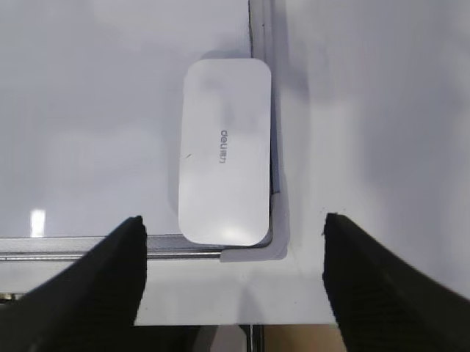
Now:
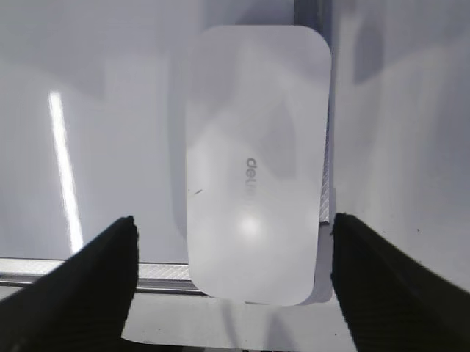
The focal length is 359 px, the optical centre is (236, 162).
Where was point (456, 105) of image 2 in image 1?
[356, 114]
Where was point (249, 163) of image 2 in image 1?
[222, 133]
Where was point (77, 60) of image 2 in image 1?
[108, 92]
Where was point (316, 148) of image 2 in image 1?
[265, 122]
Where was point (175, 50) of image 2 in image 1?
[175, 85]
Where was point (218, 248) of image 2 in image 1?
[200, 197]
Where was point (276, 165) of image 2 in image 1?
[240, 134]
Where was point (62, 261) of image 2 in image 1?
[71, 245]
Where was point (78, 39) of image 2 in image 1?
[111, 79]
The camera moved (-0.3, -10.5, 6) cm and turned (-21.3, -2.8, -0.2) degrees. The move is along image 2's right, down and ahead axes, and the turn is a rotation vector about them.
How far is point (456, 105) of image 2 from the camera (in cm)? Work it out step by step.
In image 1: (356, 114)
Lens distortion: small
Corrected for the turn = (356, 114) rotated by (21.3, 2.8, 0.2) degrees = (394, -38)
Disparity in y = -38 - 105 = -143 px
Pixels from centre = -38 - 162 = -200 px
Depth = (focal length · move down - pixels from centre · move ahead) / disparity = (359 · (-10.5) - (-200) · 6) / (-143) = (-3769.5 - (-1200)) / (-143) = -2569.5 / (-143) = 18.0 cm
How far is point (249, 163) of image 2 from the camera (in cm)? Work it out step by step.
In image 1: (222, 133)
Lens distortion: small
Corrected for the turn = (222, 133) rotated by (21.3, 2.8, 0.2) degrees = (240, -12)
Disparity in y = -12 - 163 = -175 px
Pixels from centre = -12 - 162 = -174 px
Depth = (focal length · move down - pixels from centre · move ahead) / disparity = (359 · (-10.5) - (-174) · 6) / (-175) = (-3769.5 - (-1044)) / (-175) = -2725.5 / (-175) = 15.6 cm
